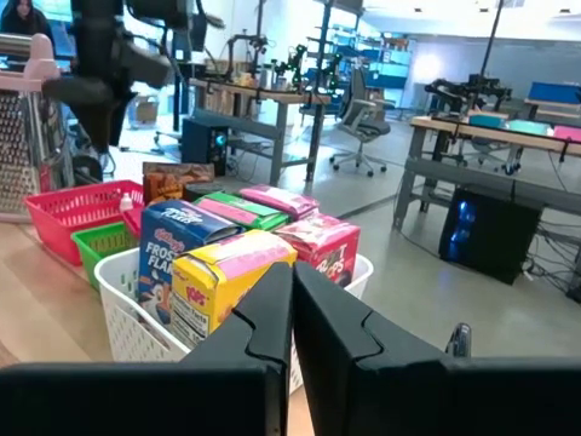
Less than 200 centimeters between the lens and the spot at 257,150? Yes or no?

No

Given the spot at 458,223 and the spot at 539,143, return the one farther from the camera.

The spot at 458,223

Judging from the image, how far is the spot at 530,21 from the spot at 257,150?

272 centimeters

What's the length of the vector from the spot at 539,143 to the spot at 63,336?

159 centimeters

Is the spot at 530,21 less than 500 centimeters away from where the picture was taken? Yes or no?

Yes

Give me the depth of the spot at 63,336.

33 centimeters

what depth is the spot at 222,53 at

343 centimeters

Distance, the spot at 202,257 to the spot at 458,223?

218 centimeters

